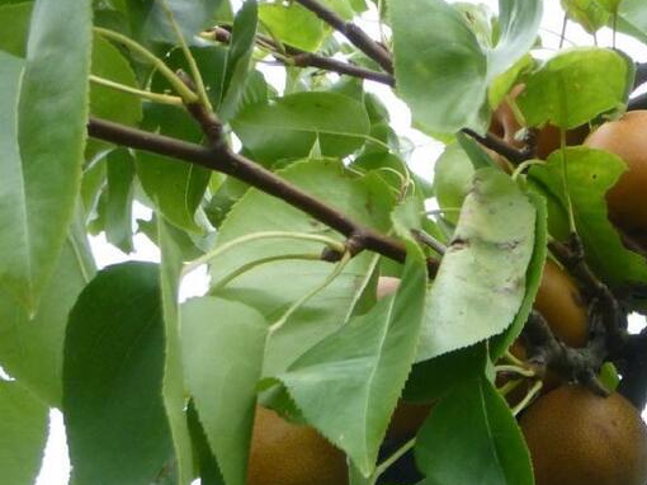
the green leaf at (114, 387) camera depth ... 28 inches
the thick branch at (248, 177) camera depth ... 29 inches
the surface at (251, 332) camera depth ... 29 inches
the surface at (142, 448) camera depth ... 28 inches
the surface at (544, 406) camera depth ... 35 inches
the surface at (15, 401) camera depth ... 31 inches
